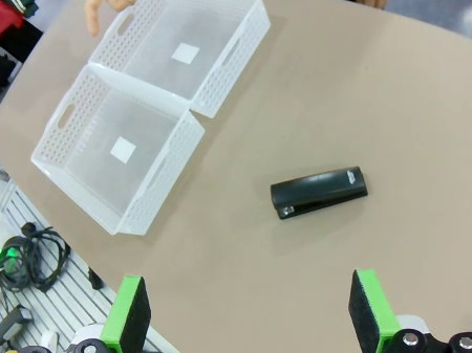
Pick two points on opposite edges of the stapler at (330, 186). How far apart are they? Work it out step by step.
Real size ≈ 11.4 cm
Edge pixels: (272, 203), (363, 177)
Size in pixels = √((363 − 272)² + (203 − 177)²) = 95 px
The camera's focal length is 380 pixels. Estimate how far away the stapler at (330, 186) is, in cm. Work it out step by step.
Depth = focal length × real size / size in pixels = 380 × 11.4 / 95 = 45.6 cm
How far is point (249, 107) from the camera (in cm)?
57.5
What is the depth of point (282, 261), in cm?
48.0
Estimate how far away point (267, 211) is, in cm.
51.1
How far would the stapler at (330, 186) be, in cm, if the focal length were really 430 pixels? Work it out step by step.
Depth = focal length × real size / size in pixels = 430 × 11.4 / 95 = 51.6 cm
